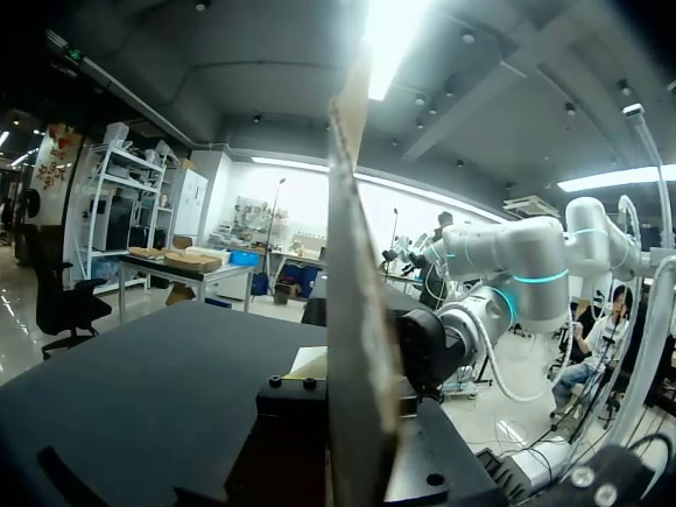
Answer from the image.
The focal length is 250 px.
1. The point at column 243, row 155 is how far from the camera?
It's 175.8 in away.
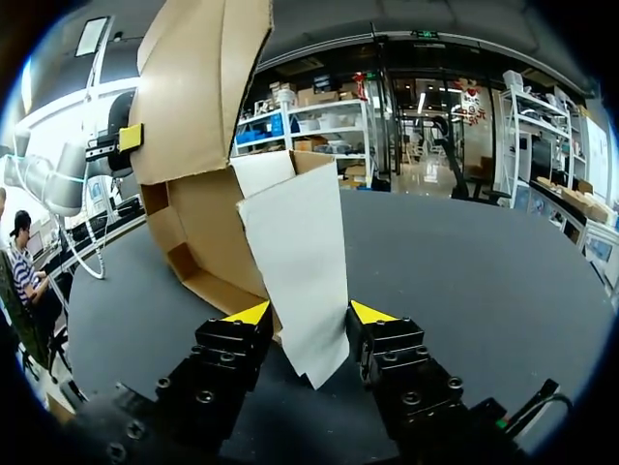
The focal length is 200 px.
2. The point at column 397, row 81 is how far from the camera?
It's 126.7 in away.
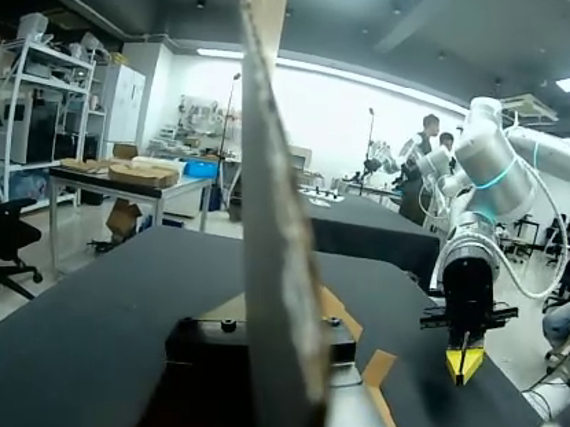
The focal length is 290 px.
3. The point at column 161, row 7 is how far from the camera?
It's 140.5 in away.
